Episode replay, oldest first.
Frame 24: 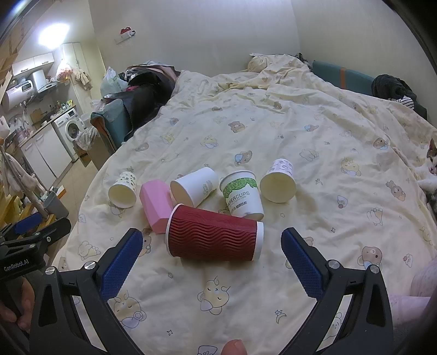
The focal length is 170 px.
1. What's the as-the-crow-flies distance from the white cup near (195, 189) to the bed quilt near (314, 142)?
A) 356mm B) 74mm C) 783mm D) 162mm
A
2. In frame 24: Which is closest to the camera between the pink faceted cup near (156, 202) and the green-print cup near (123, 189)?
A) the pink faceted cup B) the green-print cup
A
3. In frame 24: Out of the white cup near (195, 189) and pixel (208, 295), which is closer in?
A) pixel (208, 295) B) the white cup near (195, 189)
A
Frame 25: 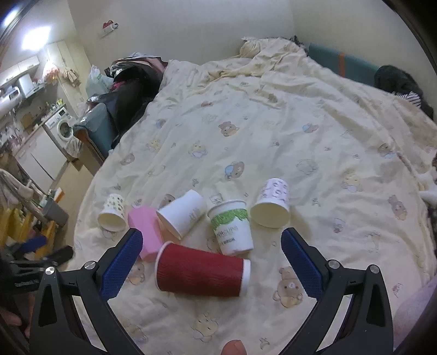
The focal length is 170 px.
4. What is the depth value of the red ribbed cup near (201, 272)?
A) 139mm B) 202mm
B
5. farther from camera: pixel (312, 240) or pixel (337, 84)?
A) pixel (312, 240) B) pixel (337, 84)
B
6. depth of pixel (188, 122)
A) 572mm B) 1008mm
A
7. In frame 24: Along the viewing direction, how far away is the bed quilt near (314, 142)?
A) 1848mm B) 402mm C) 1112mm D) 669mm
B
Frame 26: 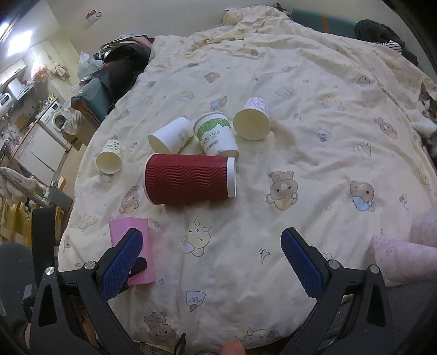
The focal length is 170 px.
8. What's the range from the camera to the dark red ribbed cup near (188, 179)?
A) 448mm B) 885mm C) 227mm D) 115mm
C
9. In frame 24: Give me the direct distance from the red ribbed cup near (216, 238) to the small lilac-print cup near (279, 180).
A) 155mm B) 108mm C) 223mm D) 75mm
A
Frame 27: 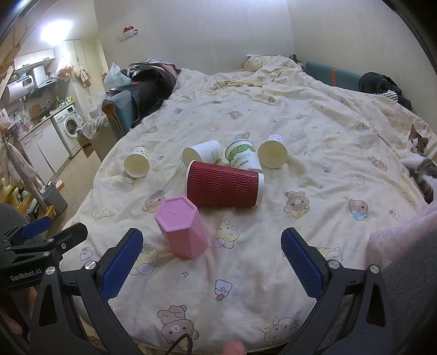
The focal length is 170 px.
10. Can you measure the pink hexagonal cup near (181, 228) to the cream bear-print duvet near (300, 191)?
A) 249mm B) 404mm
A
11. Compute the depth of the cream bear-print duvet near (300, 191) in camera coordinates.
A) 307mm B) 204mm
A
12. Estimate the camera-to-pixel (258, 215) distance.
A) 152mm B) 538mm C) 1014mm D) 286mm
D
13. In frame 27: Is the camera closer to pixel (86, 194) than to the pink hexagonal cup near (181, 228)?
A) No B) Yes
A
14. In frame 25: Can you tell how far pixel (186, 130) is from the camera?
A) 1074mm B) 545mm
B
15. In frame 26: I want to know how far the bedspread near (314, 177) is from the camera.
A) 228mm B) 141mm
A
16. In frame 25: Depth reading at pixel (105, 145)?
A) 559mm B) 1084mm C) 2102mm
A
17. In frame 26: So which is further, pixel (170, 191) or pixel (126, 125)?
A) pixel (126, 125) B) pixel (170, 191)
A
